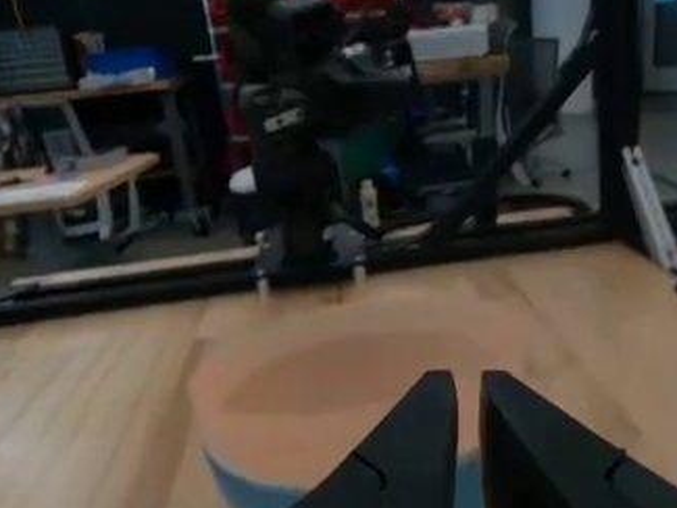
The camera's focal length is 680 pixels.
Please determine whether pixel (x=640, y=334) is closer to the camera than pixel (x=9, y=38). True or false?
True.

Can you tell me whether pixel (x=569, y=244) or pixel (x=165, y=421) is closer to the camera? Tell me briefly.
Pixel (x=165, y=421) is the nearer one.

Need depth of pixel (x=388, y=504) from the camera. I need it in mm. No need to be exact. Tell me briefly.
62 millimetres or so.

